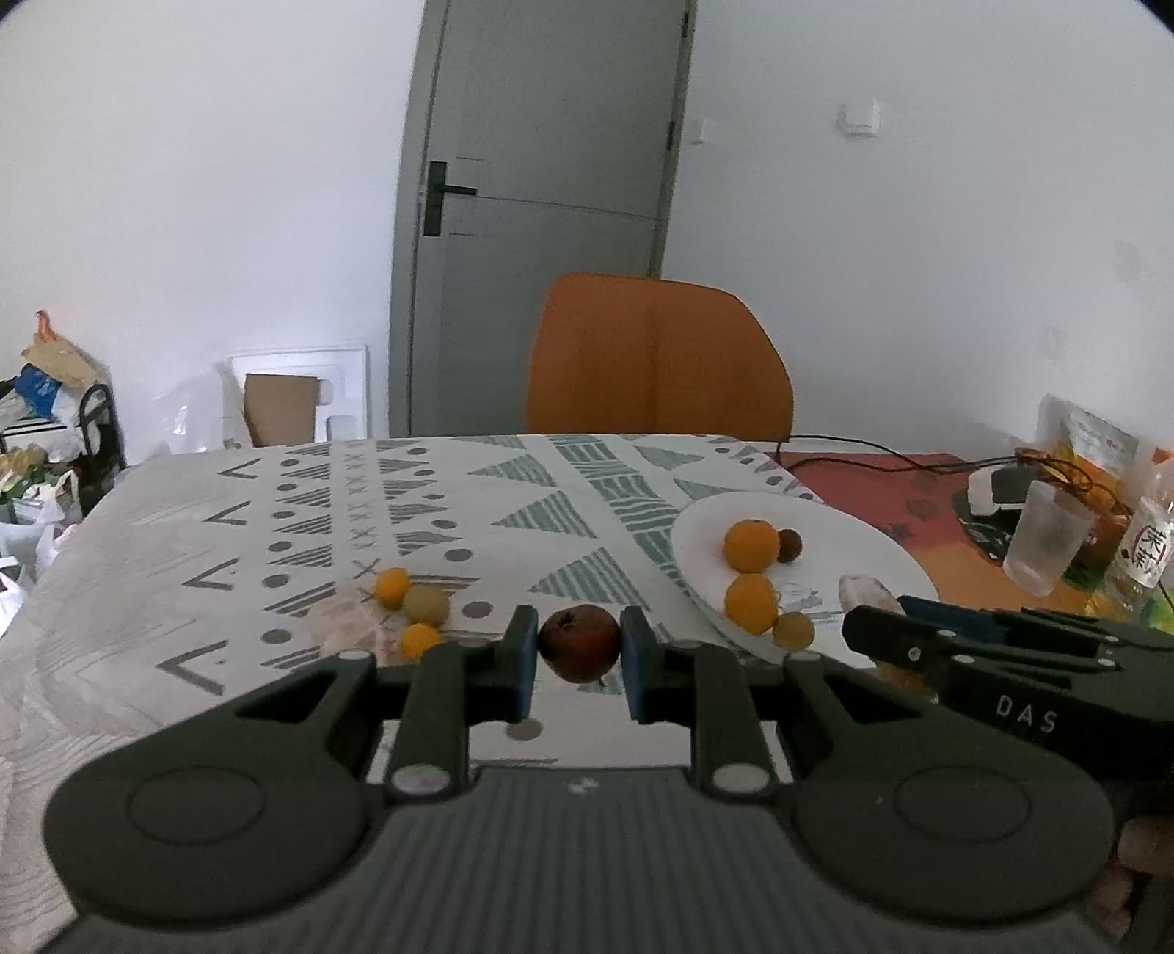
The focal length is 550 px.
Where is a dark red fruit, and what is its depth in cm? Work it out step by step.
Location: (580, 637)
Endpoints: (552, 670), (609, 613)
Span in the image = √((609 − 552)² + (670 − 613)²) = 81 px
True span ≈ 2.0 cm
Depth = focal length × true span ÷ span in the image = 550 × 2.0 ÷ 81 = 13.6 cm
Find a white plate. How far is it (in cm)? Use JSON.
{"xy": [841, 544], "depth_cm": 41.0}
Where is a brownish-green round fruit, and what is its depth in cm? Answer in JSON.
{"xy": [425, 604], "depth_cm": 30.1}
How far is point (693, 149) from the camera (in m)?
1.488
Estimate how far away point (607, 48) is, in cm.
133.2
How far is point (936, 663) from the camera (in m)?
0.142
